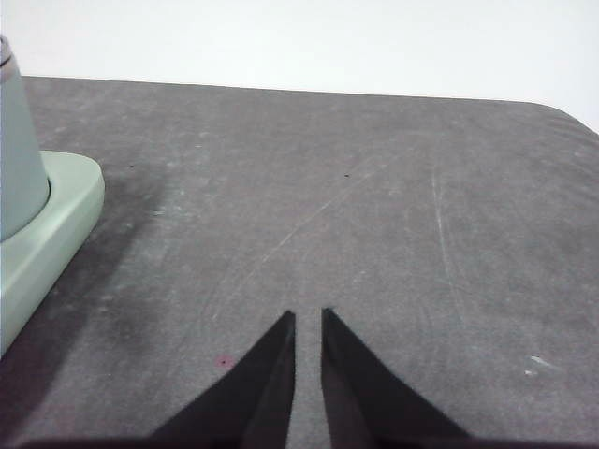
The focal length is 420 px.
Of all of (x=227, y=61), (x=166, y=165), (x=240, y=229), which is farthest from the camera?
(x=227, y=61)

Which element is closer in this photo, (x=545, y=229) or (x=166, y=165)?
(x=545, y=229)

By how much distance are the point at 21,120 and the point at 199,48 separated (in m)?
0.455

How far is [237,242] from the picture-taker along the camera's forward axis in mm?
342

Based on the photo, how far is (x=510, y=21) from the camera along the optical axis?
0.630m

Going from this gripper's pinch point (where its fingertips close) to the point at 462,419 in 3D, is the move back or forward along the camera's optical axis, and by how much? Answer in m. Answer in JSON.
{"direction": "forward", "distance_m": 0.104}

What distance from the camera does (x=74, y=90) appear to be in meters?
0.619

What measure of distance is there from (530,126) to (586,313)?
39.0cm

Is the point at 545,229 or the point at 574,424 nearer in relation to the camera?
the point at 574,424

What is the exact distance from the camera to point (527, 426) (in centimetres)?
22.7

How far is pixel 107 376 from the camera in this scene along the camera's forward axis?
9.26 inches

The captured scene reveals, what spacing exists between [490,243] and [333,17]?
43.1 centimetres

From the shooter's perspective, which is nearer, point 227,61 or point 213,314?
point 213,314

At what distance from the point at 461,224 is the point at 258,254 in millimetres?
189

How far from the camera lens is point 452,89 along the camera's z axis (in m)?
0.687

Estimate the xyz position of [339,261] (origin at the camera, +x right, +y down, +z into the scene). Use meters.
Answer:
(0.025, 0.030, 0.332)

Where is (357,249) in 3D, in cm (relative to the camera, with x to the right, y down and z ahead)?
(4.1, 2.2, 34.6)

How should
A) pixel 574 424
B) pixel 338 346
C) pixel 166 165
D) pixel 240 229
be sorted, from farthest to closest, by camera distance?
1. pixel 166 165
2. pixel 240 229
3. pixel 574 424
4. pixel 338 346

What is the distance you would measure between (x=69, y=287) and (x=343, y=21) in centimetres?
53.0

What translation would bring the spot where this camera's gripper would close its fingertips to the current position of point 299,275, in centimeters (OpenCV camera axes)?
(-0.6, 1.0, 19.2)

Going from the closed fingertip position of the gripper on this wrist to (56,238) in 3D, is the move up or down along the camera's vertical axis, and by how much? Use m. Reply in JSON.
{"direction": "up", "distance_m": 0.021}

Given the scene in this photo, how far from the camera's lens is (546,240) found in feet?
1.226

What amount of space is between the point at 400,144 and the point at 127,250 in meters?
0.349

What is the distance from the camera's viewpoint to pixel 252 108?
23.70 inches

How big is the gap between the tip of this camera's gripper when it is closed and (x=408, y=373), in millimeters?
152

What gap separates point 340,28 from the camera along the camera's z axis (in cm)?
63.5

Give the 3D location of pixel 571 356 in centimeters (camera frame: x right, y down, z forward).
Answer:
(16.7, 8.5, 26.8)
